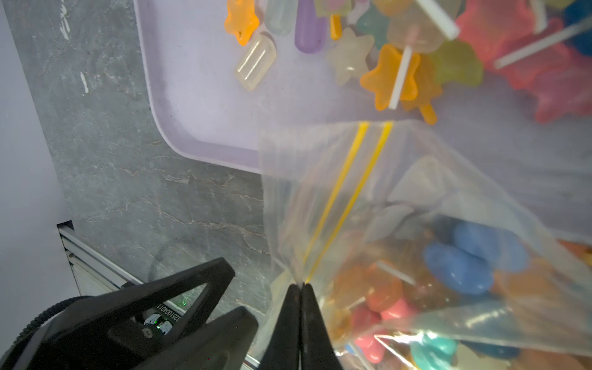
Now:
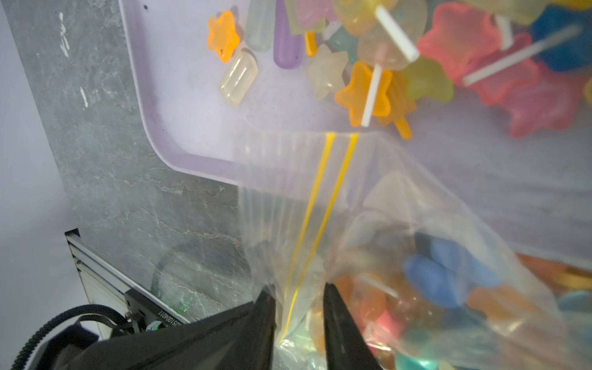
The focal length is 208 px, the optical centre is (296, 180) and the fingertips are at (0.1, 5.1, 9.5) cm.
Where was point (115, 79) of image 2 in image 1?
[120, 63]
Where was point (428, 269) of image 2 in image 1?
[450, 256]
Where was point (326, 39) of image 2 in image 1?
[351, 23]
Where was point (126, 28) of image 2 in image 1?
[137, 9]
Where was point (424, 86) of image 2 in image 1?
[452, 70]
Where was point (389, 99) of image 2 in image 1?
[416, 82]
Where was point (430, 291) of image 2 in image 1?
[450, 278]
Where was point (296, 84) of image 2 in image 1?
[317, 69]
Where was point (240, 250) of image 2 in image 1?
[249, 240]
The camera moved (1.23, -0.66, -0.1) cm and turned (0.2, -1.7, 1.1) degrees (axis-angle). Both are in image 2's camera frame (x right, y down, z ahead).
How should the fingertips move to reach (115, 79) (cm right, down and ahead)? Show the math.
Match in image 1: (120, 63)
Lens distortion: small
With the camera's turn undone = (120, 63) rotated by (-0.2, 1.7, -1.1) degrees = (129, 70)
Disparity in x = 129 - 115 = 14 px
Pixels from centre = 129 - 296 = -167 px
Depth = (focal length · move right - pixels from centre · move ahead) / disparity = (208 · 1.23 - (-167) · (-0.1)) / 14 = (255.84 - 16.7) / 14 = 239.14 / 14 = 17.1 cm
Right of the camera ≈ -15.0 cm
Down from the camera ≈ -7.8 cm
Offset = (right, down, depth) - fingertips = (-15.0, -7.8, 17.1) - (0.1, 5.1, 9.5) = (-15.1, -12.9, 7.6) cm
Is that point where the fingertips would close? no
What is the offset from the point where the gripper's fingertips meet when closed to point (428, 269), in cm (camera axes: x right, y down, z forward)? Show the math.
Match in image 1: (450, 256)
Lens distortion: small
With the camera's turn undone = (450, 256) rotated by (-0.2, 1.7, -1.1) degrees = (461, 255)
Disparity in x = 461 - 428 = 33 px
Pixels from centre = 461 - 296 = 165 px
Depth = (focal length · move right - pixels from centre · move ahead) / disparity = (208 · 1.23 - 165 · (-0.1)) / 33 = (255.84 - (-16.5)) / 33 = 272.34 / 33 = 8.3 cm
Right of the camera ≈ 5.2 cm
Down from the camera ≈ 3.3 cm
Offset = (right, down, depth) - fingertips = (5.2, 3.3, 8.3) - (0.1, 5.1, 9.5) = (5.1, -1.8, -1.2) cm
Is that point where the fingertips would close? no
